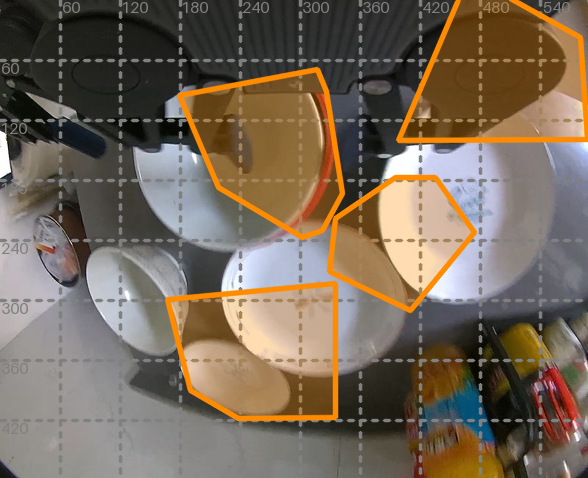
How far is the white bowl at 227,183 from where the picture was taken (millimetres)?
approx. 204 millimeters
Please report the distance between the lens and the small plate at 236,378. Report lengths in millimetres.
approx. 379 millimeters
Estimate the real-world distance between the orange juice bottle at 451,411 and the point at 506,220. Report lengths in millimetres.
approx. 207 millimeters
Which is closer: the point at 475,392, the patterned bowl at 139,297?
the point at 475,392
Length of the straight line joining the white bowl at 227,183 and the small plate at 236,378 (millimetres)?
approx. 319 millimeters
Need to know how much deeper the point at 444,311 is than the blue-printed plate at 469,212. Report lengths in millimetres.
approx. 51 millimeters
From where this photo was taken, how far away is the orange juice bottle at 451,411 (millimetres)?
approx. 203 millimeters
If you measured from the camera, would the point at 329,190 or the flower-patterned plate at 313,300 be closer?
the point at 329,190
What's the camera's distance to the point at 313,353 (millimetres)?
approx. 319 millimeters
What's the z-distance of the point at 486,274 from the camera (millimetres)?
approx. 236 millimeters
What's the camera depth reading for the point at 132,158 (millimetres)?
approx. 271 millimeters
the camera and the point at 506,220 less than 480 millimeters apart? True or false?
true
